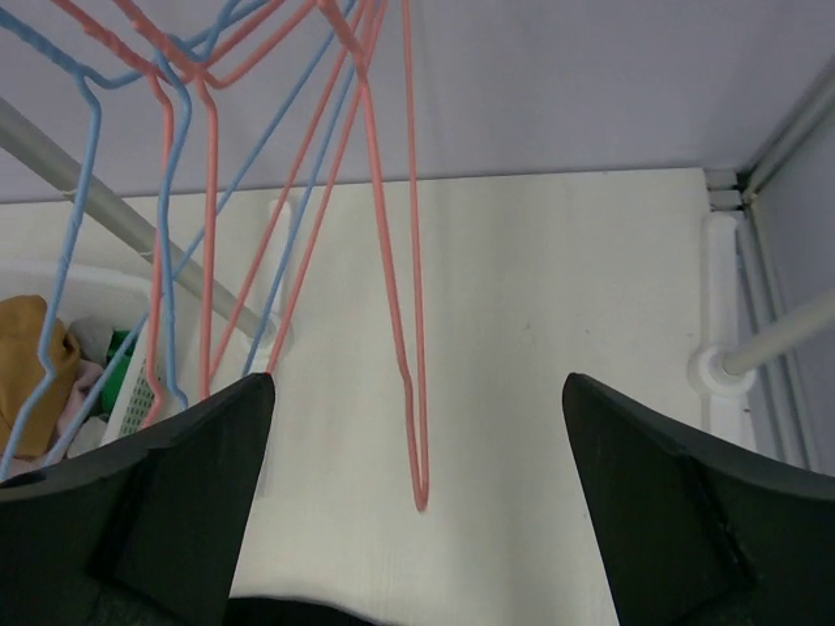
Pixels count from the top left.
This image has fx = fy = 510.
Please tell me the depth of the grey rack pole @ [24, 142] as seen from the camera. Round it.

11 inches

Should the jaws be shifted right to match up with the grey rack pole @ [24, 142]? Answer yes or no.

no

